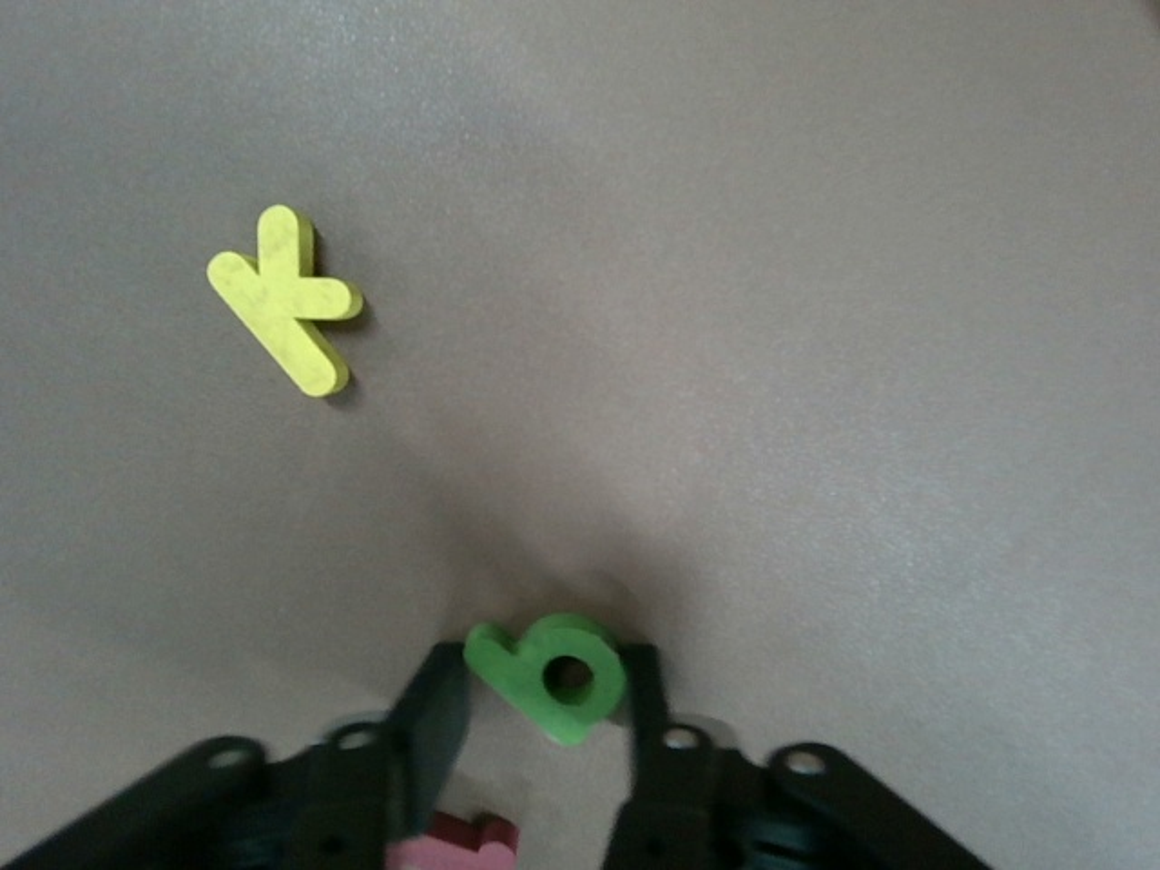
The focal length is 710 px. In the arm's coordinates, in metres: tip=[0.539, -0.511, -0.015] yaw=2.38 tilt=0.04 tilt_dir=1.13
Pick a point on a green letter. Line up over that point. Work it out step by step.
Green letter: at (553, 676)
Going straight down, the gripper lands at: (541, 708)
Error right in the picture: about 0.004 m
Error up in the picture: about 0.013 m
Picture right, in the arm's axes = (cos(yaw), sin(yaw)) = (cos(2.38), sin(2.38)) = (-0.724, 0.690)
Picture up, in the arm's axes = (-sin(yaw), cos(yaw)) = (-0.690, -0.724)
Move = error right * picture right + error up * picture up = 0.004 * (-0.724, 0.690) + 0.013 * (-0.690, -0.724) = (-0.012, -0.007) m
Goal = tip + move = (0.539, -0.511) + (-0.012, -0.007) = (0.527, -0.518) m
Length of the move = sqrt((-0.012)^2 + (-0.007)^2) = 0.014 m
Lined up before moving (within 0.02 m)? 0.014 < 0.02, so yes
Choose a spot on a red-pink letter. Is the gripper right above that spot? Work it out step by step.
Red-pink letter: at (461, 845)
Going straight down, the gripper lands at: (541, 708)
Error right in the picture: about -0.018 m
Error up in the picture: about -0.025 m
Picture right, in the arm's axes = (cos(yaw), sin(yaw)) = (cos(2.38), sin(2.38)) = (-0.724, 0.690)
Picture up, in the arm's axes = (-sin(yaw), cos(yaw)) = (-0.690, -0.724)
Move = error right * picture right + error up * picture up = -0.018 * (-0.724, 0.690) + (-0.025) * (-0.690, -0.724) = (0.030, 0.006) m
Goal = tip + move = (0.539, -0.511) + (0.030, 0.006) = (0.569, -0.505) m
Length of the move = sqrt(0.030^2 + 0.006^2) = 0.031 m
Lined up (within 0.02 m)? 0.031 >= 0.02, so no
